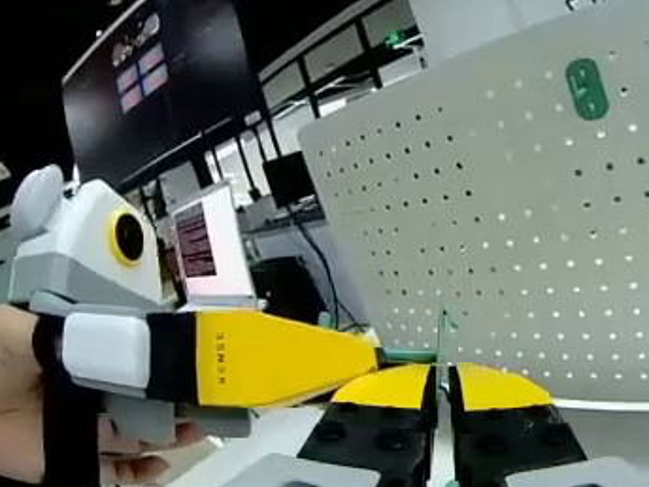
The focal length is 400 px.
From where this photo was taken, how far away is the spot at pixel <129, 57>, in metres? Leave out the unit.
0.680
Looking at this photo, what's the depth of the spot at pixel <204, 142>, in metres? Leave out the unit.
0.669
Report the depth value at the spot at pixel <285, 138>. (in metres) Leave out the unit.
5.148
Which is farther from the spot the photo was taken from, the spot at pixel <148, 167> or the spot at pixel <378, 259>?
spot at pixel <148, 167>
So how far away from us is the spot at pixel <599, 178> in this picture, in metres? Leave out the unit.
0.235
Give me the range from the camera to the spot at pixel <425, 329>. (in metres) Leave out the unit.
0.459
Calculate the distance from the spot at pixel <285, 138> to the spot at pixel <425, 329>. (in metres) Leave out the unit.
4.953
Measure how far the spot at pixel <378, 259> and the spot at pixel <204, 142> are from each other. (in metres) Leave out the unit.
0.392
